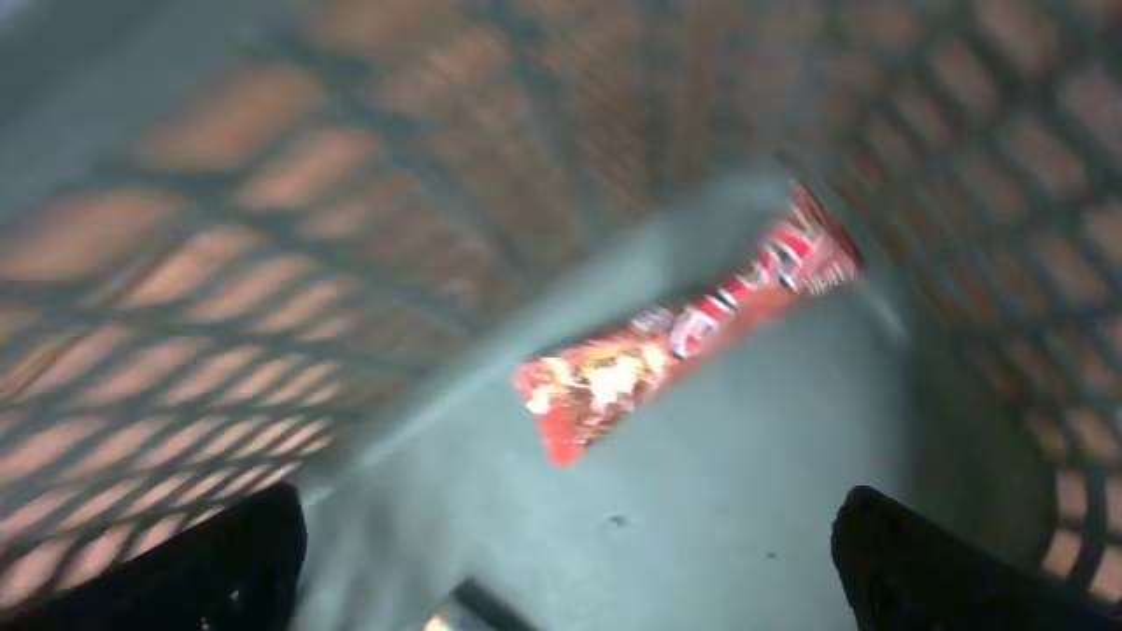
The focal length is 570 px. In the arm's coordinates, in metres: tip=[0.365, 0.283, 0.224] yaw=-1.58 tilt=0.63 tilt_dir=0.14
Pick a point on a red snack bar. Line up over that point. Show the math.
Red snack bar: at (684, 333)
Where the gripper would land: (604, 445)
Error right in the picture ≈ 0.041 m
Error up in the picture ≈ 0.056 m
Picture right, in the arm's axes = (cos(yaw), sin(yaw)) = (cos(-1.58), sin(-1.58)) = (-0.009, -1.000)
Picture up, in the arm's axes = (-sin(yaw), cos(yaw)) = (1.000, -0.009)
Move = error right * picture right + error up * picture up = 0.041 * (-0.009, -1.000) + 0.056 * (1.000, -0.009) = (0.056, -0.042) m
Target = tip + move = (0.365, 0.283) + (0.056, -0.042) = (0.421, 0.241) m
Length of the move = sqrt(0.056^2 + (-0.042)^2) = 0.070 m
Lined up before moving (within 0.02 m)? 0.070 >= 0.02, so no
